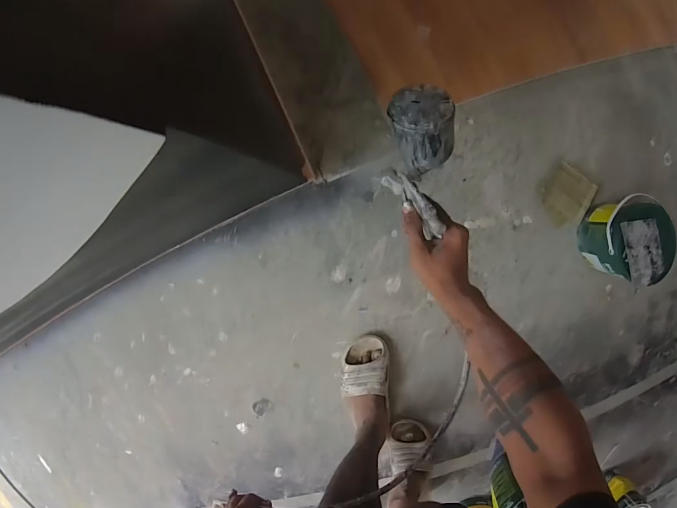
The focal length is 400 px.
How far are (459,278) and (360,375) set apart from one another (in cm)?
46.4

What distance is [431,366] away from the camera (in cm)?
90.7

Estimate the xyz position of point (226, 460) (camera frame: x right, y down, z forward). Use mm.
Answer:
(-319, 580, 978)

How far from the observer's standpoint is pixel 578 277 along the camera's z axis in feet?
2.756

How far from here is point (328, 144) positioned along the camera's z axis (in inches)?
34.04

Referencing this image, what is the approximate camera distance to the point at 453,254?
486 millimetres

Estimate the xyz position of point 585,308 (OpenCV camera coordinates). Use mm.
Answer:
(620, 122, 844)

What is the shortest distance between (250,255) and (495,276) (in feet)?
1.892

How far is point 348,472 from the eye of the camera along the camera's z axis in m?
0.663

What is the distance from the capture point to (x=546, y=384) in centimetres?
35.5

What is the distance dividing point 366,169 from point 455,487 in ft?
2.863

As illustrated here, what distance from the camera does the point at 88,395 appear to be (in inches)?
38.83

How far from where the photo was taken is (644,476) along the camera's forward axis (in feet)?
2.848

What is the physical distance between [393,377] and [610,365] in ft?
1.998

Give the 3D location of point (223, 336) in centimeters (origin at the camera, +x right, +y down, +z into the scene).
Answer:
(-28.6, 20.0, 93.5)

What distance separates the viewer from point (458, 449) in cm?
90.3

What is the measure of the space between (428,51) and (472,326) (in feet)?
2.240

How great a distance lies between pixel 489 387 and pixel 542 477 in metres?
0.122
